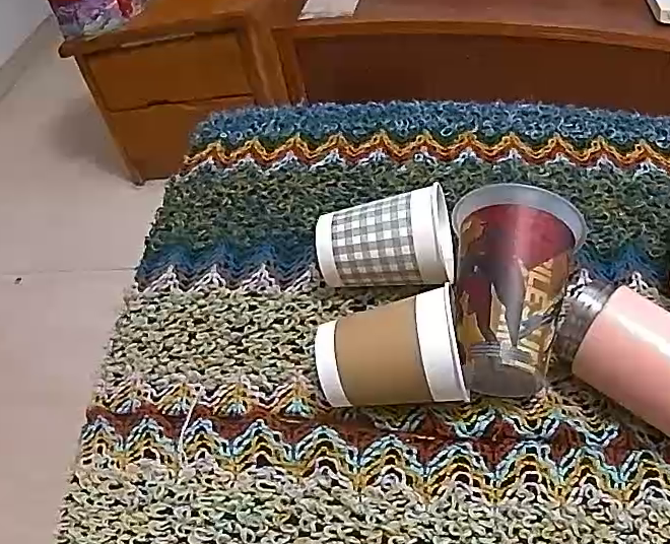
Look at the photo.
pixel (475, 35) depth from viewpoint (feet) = 4.1
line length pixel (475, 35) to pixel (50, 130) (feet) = 4.7
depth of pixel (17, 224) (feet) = 5.5
